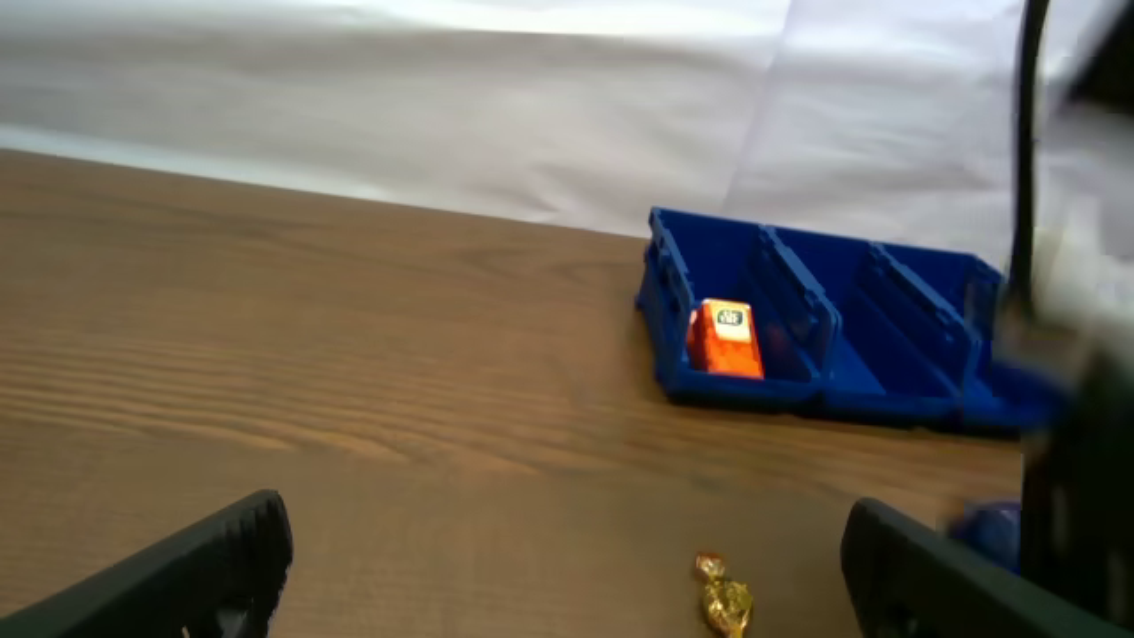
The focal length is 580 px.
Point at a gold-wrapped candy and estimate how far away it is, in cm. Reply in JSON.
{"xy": [723, 596], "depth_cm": 26.2}
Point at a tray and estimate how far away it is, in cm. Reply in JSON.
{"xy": [922, 291], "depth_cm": 41.7}
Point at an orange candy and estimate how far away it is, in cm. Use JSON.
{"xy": [729, 337], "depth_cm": 39.1}
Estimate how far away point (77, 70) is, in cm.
54.3
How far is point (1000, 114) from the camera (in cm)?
55.0
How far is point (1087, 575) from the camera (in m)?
0.169
